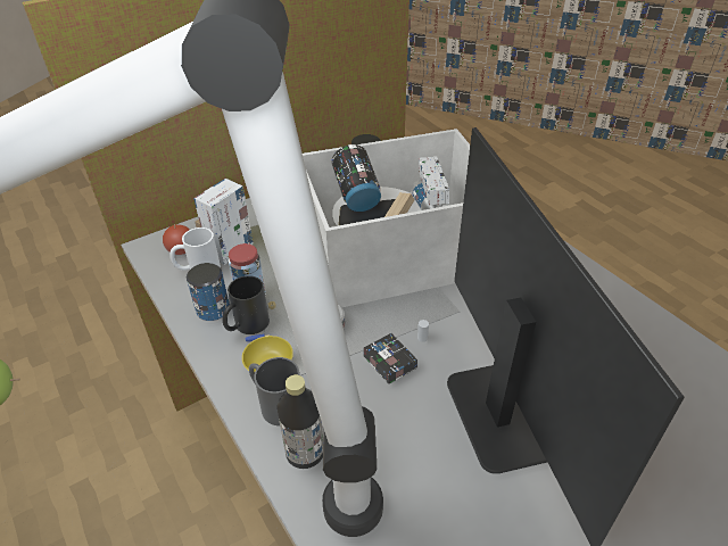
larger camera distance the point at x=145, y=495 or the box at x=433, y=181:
the point at x=145, y=495
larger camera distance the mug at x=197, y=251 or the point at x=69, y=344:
the point at x=69, y=344
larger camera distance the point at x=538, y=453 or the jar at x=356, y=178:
the jar at x=356, y=178
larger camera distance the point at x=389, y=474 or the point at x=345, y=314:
the point at x=345, y=314
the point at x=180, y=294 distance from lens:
1.38 m
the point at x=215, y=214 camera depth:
1.35 m
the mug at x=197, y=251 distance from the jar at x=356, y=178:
0.39 m
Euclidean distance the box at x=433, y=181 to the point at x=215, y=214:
0.49 m
